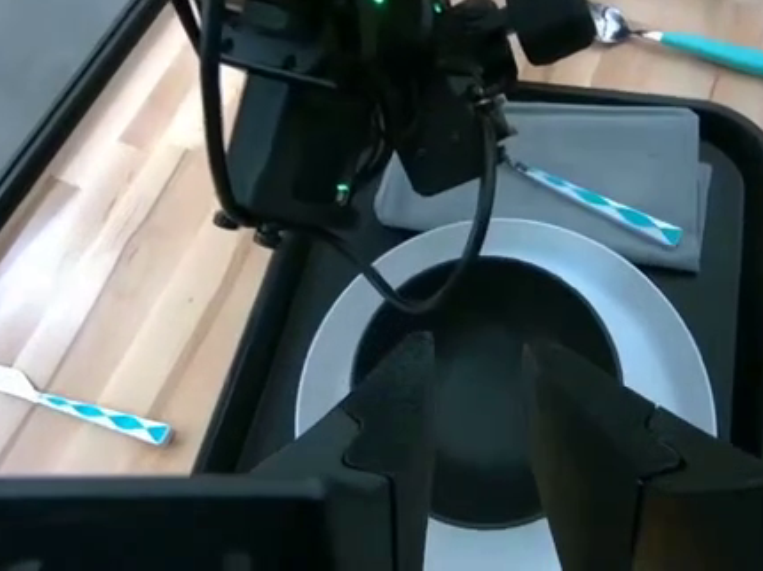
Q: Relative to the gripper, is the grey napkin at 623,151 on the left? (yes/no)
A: no
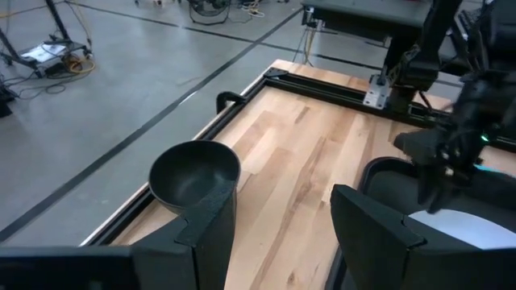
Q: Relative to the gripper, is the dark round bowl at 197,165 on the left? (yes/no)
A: yes
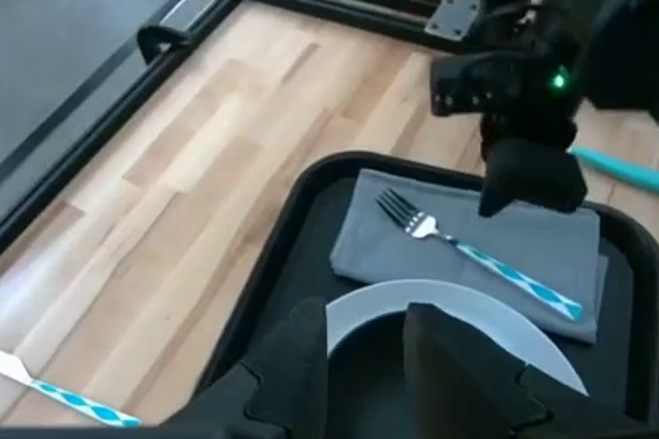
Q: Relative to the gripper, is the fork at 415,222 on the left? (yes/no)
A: no
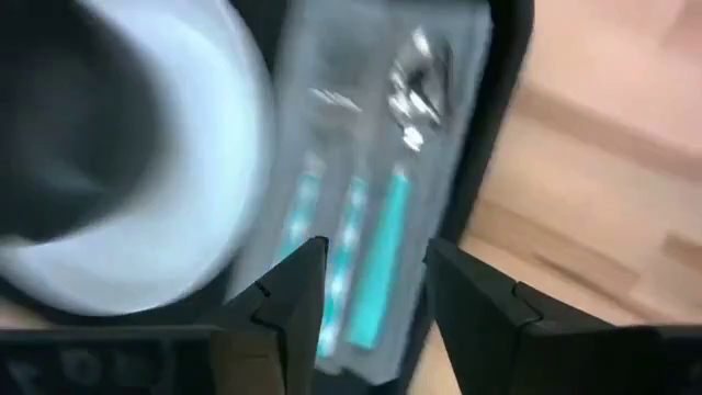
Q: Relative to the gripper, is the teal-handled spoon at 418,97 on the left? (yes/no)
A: no
